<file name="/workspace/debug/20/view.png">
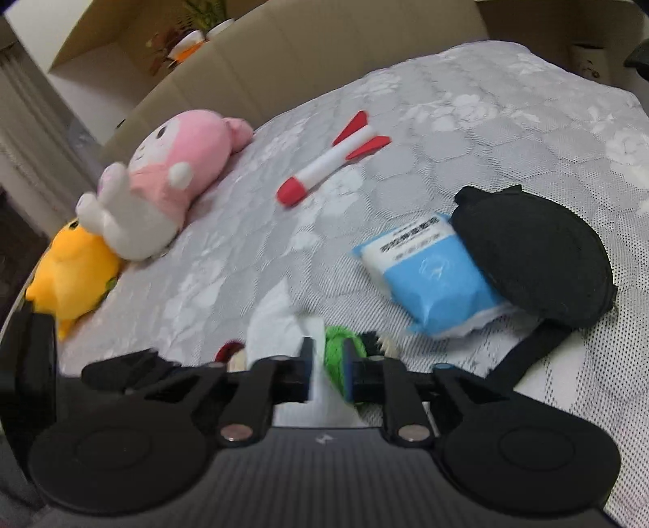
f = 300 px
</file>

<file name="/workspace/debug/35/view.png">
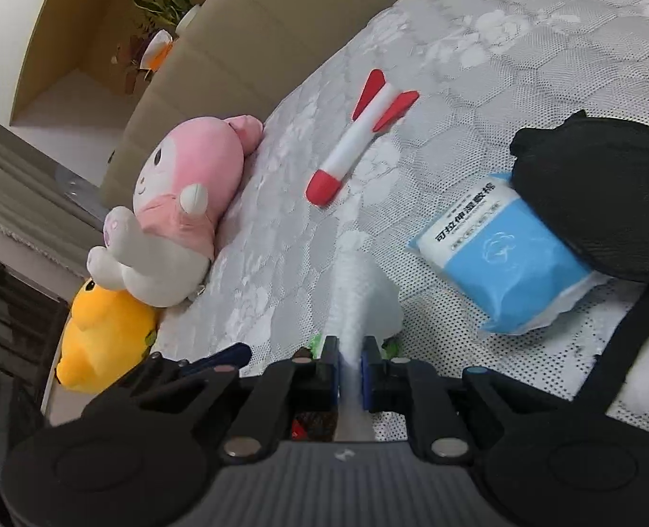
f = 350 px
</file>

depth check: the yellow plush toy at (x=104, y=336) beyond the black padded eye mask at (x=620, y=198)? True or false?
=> True
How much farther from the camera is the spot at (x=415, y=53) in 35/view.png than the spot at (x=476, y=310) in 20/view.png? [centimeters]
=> 25.2 centimeters
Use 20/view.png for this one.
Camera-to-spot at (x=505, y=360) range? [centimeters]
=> 14.3 centimeters
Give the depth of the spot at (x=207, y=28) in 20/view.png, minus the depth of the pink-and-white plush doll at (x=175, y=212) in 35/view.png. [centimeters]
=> 24.6 centimeters
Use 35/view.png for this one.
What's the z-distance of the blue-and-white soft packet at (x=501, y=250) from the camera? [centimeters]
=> 15.4 centimeters
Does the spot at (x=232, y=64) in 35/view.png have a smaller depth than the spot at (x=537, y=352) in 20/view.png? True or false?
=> False
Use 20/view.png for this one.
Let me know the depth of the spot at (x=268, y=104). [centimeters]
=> 75.9 centimeters
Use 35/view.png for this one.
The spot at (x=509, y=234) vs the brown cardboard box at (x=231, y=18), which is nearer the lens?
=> The spot at (x=509, y=234)
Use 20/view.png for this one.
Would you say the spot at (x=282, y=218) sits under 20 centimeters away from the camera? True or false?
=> False
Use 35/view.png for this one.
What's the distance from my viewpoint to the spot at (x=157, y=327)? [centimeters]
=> 71.7 centimeters
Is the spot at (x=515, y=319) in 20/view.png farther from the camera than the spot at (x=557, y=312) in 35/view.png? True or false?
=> True
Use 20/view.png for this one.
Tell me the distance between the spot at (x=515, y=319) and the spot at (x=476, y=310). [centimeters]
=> 4.1 centimeters
